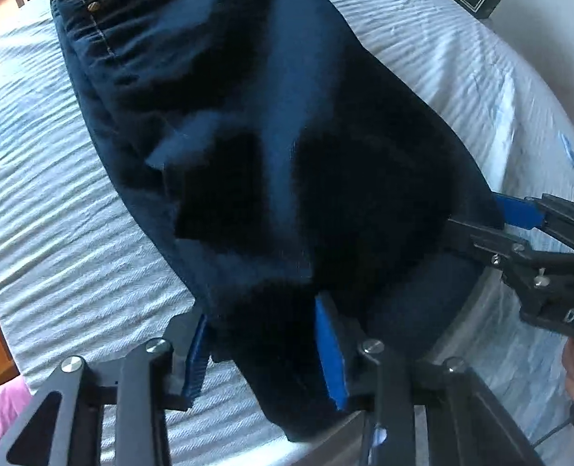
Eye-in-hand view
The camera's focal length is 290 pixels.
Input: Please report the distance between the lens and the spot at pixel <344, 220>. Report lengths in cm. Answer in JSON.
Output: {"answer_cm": 12.3}
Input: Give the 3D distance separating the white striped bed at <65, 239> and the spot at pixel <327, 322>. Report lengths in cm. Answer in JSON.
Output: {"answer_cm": 12.8}
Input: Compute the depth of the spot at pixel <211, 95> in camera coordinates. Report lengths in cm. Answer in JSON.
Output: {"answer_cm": 13.0}
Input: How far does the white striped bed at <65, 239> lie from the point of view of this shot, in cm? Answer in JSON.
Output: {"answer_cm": 11.4}
